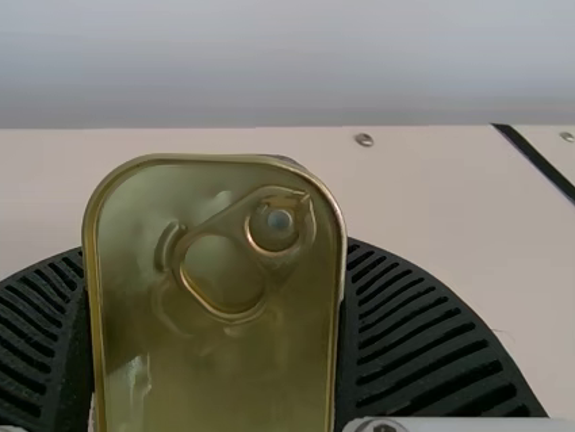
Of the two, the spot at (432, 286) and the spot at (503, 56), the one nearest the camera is the spot at (432, 286).
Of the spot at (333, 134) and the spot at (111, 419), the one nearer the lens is the spot at (111, 419).
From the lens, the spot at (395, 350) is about 3.6 inches away.
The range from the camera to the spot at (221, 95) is 15.5 inches.
